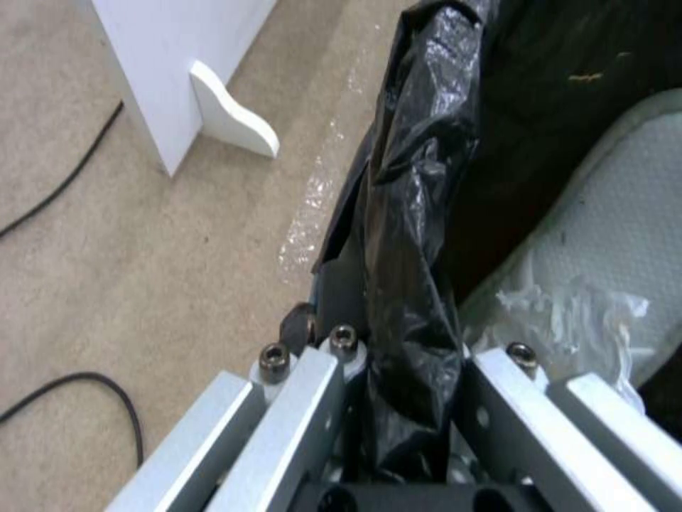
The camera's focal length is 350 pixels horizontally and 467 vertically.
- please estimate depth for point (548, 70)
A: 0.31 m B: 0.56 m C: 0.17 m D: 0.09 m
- C
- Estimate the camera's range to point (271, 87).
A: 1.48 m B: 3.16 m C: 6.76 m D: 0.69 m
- D
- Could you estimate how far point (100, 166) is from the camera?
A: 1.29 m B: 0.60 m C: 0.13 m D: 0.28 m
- B
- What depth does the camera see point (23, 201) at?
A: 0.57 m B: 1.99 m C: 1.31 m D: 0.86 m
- A
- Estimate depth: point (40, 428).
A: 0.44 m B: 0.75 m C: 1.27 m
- A
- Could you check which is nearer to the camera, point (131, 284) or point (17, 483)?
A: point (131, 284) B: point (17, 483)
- B
